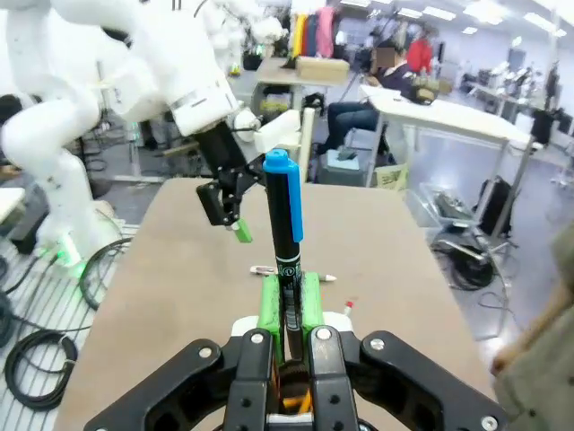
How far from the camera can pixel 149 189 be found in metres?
2.281

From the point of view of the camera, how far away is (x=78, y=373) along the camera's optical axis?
340 millimetres

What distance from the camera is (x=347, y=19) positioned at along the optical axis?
4.309 m

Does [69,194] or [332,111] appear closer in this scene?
[69,194]

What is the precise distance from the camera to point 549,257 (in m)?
1.983

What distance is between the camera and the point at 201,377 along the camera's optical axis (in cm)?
8.5

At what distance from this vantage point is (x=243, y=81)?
2413mm

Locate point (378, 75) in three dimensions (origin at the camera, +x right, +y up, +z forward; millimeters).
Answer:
(828, 1346, 2694)

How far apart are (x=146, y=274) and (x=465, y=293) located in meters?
1.801

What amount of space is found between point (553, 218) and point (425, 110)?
2.141m

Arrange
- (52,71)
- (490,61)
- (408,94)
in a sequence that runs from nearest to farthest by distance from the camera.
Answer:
1. (52,71)
2. (408,94)
3. (490,61)

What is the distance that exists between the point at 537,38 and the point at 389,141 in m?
3.746

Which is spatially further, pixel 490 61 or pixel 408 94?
pixel 490 61

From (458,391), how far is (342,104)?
3065 mm

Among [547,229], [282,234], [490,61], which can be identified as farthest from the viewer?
[490,61]

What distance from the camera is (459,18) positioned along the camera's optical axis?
4071 millimetres

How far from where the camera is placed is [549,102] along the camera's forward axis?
10.537ft

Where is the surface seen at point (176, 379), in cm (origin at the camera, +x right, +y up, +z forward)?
(-3.1, -4.3, 8.0)

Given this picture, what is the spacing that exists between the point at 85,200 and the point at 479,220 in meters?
2.460

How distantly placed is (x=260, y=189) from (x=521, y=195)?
3.282 metres

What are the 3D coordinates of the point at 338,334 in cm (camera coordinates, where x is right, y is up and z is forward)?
(1.6, -3.5, 9.8)

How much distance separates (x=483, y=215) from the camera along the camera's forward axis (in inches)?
84.90

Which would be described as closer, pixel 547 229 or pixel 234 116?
pixel 234 116
